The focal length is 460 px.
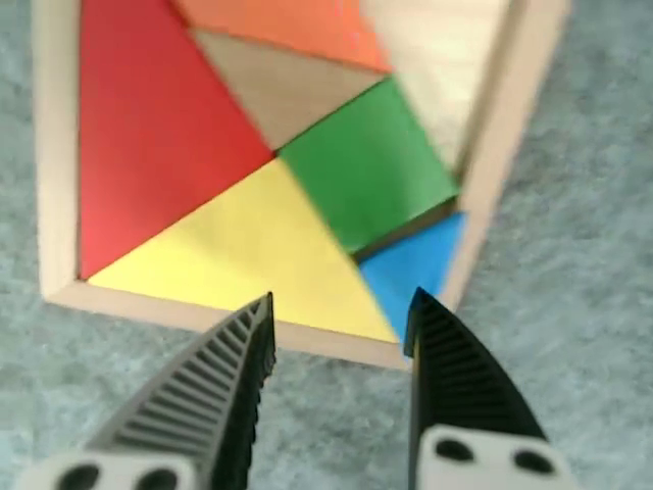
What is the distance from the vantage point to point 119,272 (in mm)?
127

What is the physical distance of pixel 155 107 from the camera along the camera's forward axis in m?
0.104

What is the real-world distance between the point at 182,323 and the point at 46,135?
0.203 ft

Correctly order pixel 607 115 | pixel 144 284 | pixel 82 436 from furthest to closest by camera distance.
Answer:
pixel 82 436
pixel 144 284
pixel 607 115

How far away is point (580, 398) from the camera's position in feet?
0.527

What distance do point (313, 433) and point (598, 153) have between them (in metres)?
0.126

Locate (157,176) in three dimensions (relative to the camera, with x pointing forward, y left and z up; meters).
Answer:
(0.113, 0.038, 0.016)

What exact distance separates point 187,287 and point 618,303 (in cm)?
12.6

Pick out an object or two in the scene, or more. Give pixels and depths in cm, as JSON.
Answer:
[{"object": "large yellow wooden triangle", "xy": [246, 246], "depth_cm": 12.3}, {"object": "brownish triangle", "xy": [281, 92], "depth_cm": 10.3}, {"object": "small light-blue triangle", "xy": [413, 267], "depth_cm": 12.7}, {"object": "large red wooden triangle", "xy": [144, 134], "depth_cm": 10.7}]

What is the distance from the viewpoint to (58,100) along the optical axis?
102 millimetres

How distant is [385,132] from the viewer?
0.107 metres

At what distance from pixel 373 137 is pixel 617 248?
76 millimetres

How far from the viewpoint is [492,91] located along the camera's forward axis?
105 mm

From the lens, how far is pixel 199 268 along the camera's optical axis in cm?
12.7

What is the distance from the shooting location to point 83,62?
9.9 cm

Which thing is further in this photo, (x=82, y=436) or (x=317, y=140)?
(x=82, y=436)

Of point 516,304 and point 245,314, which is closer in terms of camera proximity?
point 245,314

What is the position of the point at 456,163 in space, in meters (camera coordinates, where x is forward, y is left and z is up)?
(0.115, -0.035, 0.019)
